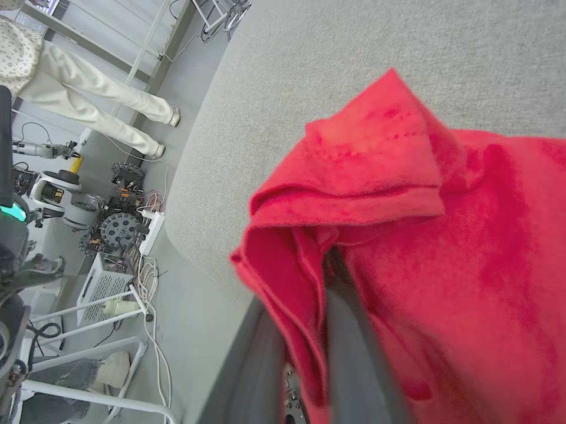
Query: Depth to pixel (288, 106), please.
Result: 12 in
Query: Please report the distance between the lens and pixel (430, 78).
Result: 7 in
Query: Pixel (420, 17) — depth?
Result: 8 in
